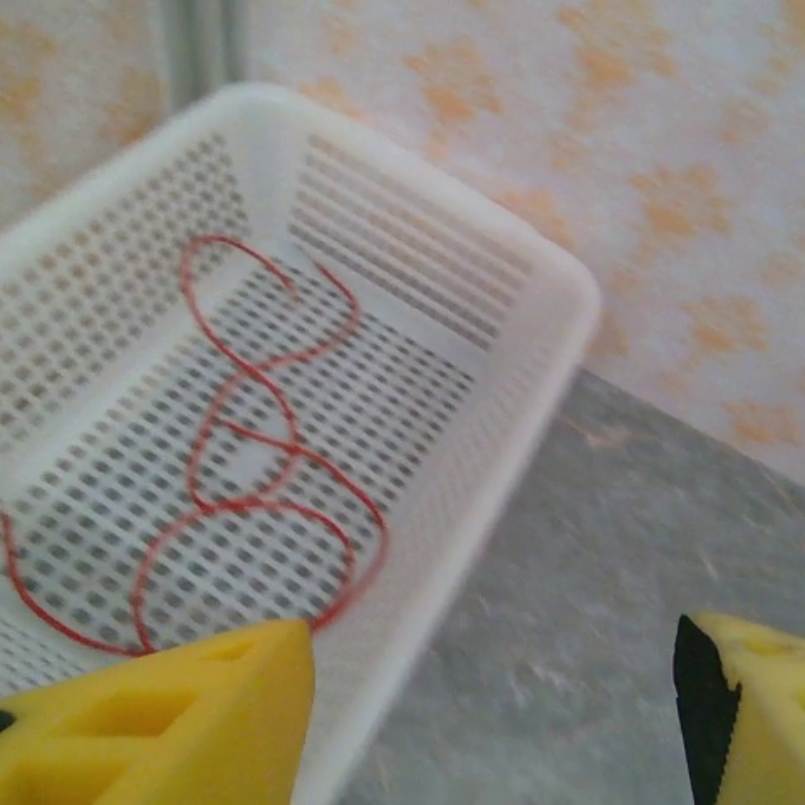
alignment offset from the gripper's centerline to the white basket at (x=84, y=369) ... left by 23.0 centimeters, down by 7.2 centimeters
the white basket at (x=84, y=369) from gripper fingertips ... 36.2 centimeters
